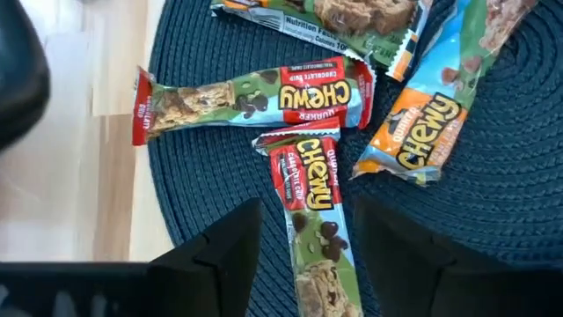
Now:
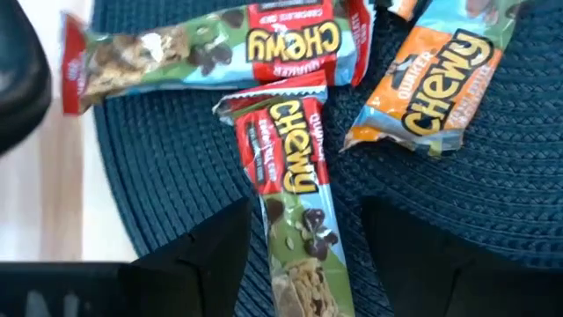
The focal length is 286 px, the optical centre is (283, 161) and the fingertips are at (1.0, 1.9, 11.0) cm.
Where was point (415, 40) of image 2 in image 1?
[405, 98]
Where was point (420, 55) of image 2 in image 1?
[409, 109]
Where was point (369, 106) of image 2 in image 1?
[371, 146]
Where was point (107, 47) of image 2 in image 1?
[172, 95]
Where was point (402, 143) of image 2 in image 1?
[396, 174]
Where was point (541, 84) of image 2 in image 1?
[502, 131]
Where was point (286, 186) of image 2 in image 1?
[309, 204]
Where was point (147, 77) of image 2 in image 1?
[202, 118]
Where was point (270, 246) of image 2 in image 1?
[296, 251]
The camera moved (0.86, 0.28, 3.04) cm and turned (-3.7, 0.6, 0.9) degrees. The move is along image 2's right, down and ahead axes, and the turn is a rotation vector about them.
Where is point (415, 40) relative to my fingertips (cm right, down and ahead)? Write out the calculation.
Same point in image 1: (405, 98)
Lens distortion: small
Without the rotation = (405, 98) rotated by (3.7, -0.6, -0.9) degrees = (402, 77)
Disparity in y = 77 - 40 = 37 px
Pixels from centre = 77 - 161 = -84 px
Depth = (focal length * move down - pixels from centre * move ahead) / disparity = (286 * 0.28 - (-84) * 3.04) / 37 = (80.08 - (-255.36)) / 37 = 335.44 / 37 = 9.1 cm
Right of the camera = (x - centre x) * depth / focal length = (415 - 283) * 9.1 / 286 = 4.2 cm
Down from the camera = (y - centre y) * depth / focal length = (40 - 161) * 9.1 / 286 = -3.8 cm
From the fingertips = (right, down, depth) - fingertips = (4.2, -3.8, 9.1) - (1.0, 1.9, 11.0) = (3.2, -5.7, -1.9) cm
Between the fingers? no
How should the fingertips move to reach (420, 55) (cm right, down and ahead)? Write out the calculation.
Same point in image 1: (409, 109)
Lens distortion: small
Without the rotation = (409, 109) rotated by (3.7, -0.6, -0.9) degrees = (406, 88)
Disparity in y = 88 - 55 = 33 px
Pixels from centre = 88 - 161 = -73 px
Depth = (focal length * move down - pixels from centre * move ahead) / disparity = (286 * 0.28 - (-73) * 3.04) / 33 = (80.08 - (-221.92)) / 33 = 302 / 33 = 9.2 cm
Right of the camera = (x - centre x) * depth / focal length = (420 - 283) * 9.2 / 286 = 4.4 cm
Down from the camera = (y - centre y) * depth / focal length = (55 - 161) * 9.2 / 286 = -3.4 cm
From the fingertips = (right, down, depth) - fingertips = (4.4, -3.4, 9.2) - (1.0, 1.9, 11.0) = (3.4, -5.3, -1.8) cm
Between the fingers? no
